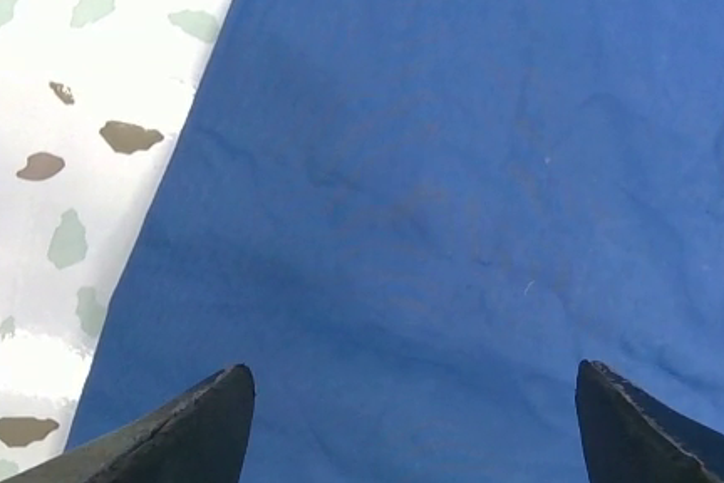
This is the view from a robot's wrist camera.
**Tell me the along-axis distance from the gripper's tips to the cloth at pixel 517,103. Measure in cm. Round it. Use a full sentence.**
Measured along the approach axis, the fingertips are short of the cloth at pixel 517,103 by 14cm.

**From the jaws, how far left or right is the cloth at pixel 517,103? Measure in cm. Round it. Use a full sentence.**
The horizontal offset in the image from the tool tip to the cloth at pixel 517,103 is 4cm right.

